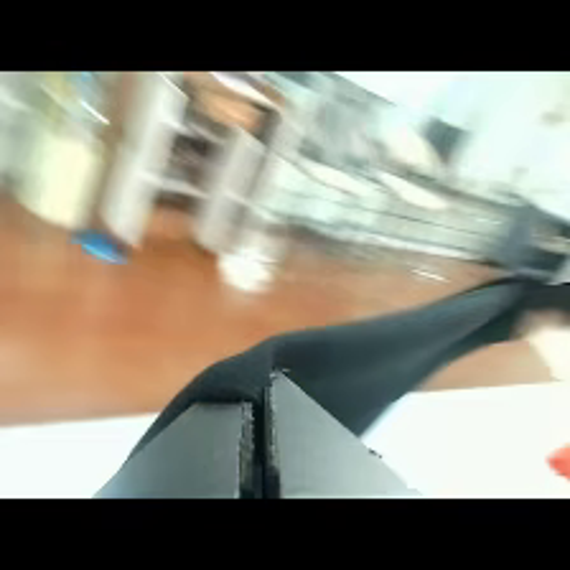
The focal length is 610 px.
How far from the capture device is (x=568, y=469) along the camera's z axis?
4.710 ft
